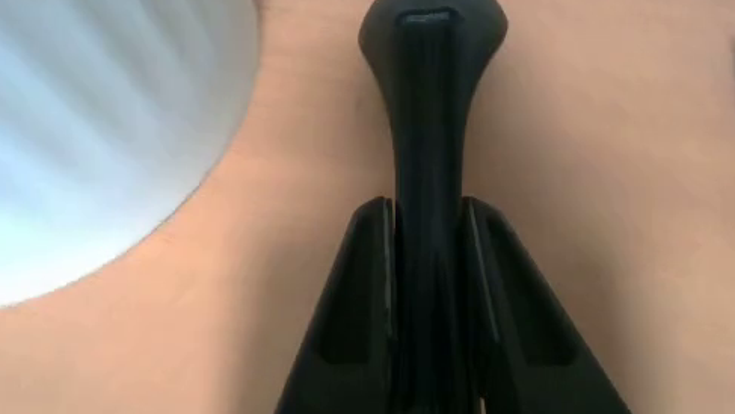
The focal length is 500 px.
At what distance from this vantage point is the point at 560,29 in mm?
166

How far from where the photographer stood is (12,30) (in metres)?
0.104

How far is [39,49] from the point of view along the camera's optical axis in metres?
0.110

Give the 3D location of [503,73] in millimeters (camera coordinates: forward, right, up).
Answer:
(162, 45, 44)

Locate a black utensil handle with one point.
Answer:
(432,79)

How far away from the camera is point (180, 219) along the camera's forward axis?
0.511 feet

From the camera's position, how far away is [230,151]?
159mm

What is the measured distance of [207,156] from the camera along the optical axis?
15.8 cm

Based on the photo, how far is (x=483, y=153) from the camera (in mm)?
153

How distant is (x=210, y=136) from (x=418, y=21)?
7.2 centimetres

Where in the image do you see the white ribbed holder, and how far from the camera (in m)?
(61, 108), 0.120 m

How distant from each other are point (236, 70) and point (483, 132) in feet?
0.264

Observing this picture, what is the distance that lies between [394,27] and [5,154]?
102mm

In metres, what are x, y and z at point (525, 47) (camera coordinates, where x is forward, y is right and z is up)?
(0.165, 0.053, 0.053)

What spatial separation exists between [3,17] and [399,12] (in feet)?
0.306

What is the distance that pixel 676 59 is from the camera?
15.7 cm
